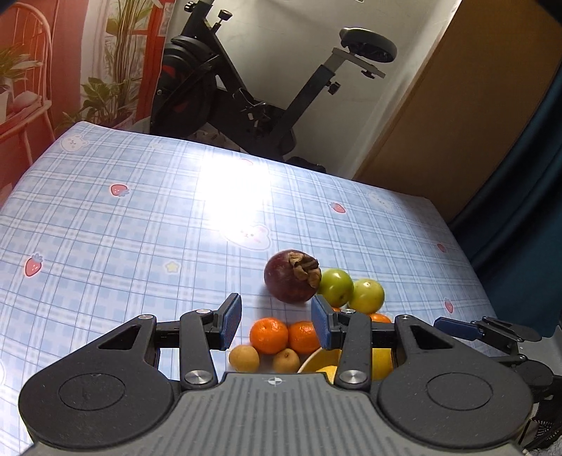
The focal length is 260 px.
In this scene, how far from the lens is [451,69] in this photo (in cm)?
41.8

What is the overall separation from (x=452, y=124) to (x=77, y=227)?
730 mm

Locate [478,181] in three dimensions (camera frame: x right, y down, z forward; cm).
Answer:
(51.9, -14.6, 56.0)

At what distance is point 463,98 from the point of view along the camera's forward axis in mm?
448

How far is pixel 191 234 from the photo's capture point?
0.268m

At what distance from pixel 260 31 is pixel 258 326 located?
1149mm

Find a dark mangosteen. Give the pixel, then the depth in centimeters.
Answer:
(292,277), 24.8 centimeters

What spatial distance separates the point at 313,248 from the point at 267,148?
2.657 feet

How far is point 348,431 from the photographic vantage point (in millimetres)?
42

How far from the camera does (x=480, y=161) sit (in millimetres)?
525

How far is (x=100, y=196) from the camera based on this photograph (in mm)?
251

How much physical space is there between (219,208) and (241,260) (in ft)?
0.254

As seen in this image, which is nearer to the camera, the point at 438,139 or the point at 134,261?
the point at 134,261

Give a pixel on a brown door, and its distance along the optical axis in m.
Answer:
[457,105], 0.467 m

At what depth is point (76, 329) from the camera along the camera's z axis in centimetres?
15.6

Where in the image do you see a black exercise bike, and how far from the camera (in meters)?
(246, 98), 0.772 meters

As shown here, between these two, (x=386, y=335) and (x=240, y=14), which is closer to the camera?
(x=386, y=335)

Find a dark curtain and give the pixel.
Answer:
(527, 175)

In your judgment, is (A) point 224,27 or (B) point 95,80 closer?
(B) point 95,80

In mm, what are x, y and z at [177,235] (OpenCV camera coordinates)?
(-113, 0, 260)

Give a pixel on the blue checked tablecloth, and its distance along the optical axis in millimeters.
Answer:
[141, 218], 256 millimeters

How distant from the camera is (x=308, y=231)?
0.339 metres
